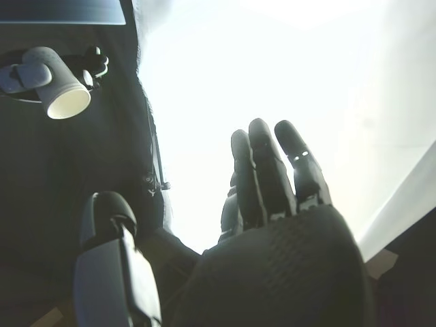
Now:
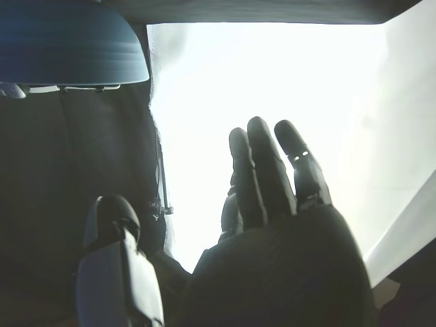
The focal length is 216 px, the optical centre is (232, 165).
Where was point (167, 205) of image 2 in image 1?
[163, 180]
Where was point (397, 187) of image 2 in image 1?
[405, 145]
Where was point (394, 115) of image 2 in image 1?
[405, 62]
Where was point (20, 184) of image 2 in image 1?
[9, 162]
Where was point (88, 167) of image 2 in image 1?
[78, 143]
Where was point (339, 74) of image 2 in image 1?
[344, 18]
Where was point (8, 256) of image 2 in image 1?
[4, 236]
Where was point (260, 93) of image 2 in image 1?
[255, 49]
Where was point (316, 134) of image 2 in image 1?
[317, 91]
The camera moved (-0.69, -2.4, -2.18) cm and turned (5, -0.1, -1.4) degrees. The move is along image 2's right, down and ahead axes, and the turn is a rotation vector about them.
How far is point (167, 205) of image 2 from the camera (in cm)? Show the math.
Same point in image 1: (163, 180)
Lens distortion: small
Without the rotation = (163, 180) rotated by (-5, 0.1, 1.4) degrees = (162, 197)
Disparity in y = 197 - 205 = -8 px, too small to triangulate
Depth by eye ≈ 60.5 cm
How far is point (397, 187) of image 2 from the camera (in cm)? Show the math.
Same point in image 1: (405, 145)
Lens distortion: too large to triangulate
Depth by eye ≈ 25.9 cm
